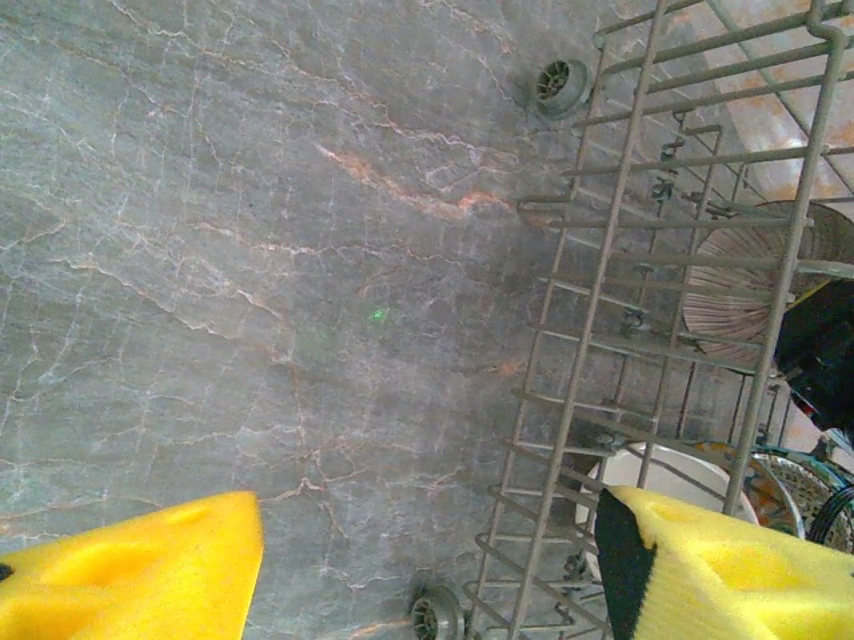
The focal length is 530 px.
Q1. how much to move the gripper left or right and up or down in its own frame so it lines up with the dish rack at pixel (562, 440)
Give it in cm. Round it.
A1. Right 7 cm, then down 10 cm

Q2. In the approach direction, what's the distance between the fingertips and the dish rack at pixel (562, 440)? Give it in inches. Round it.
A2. About 6 in

